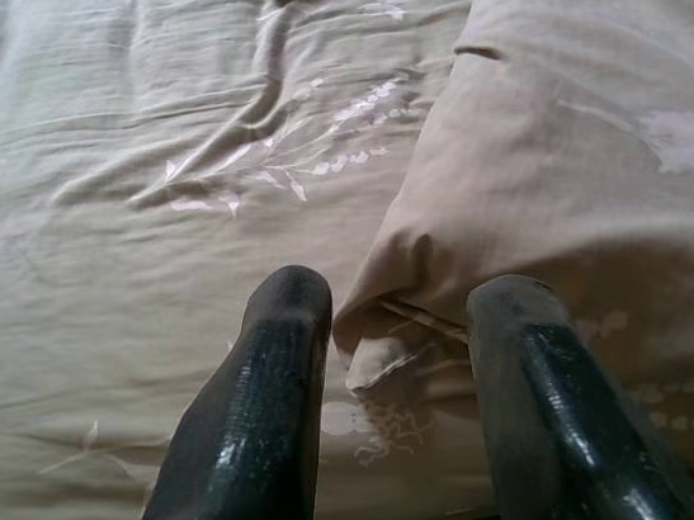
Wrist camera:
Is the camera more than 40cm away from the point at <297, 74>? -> Yes.
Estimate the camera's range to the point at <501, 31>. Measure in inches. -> Depth: 13.4in.
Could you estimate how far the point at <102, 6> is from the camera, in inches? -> Somewhere near 22.5in.
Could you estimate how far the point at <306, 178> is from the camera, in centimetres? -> Roughly 43.7cm.
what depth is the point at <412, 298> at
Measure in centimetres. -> The camera is 30.4cm from the point at <412, 298>.
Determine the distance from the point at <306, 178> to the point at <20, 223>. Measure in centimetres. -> Straight line: 25.4cm.
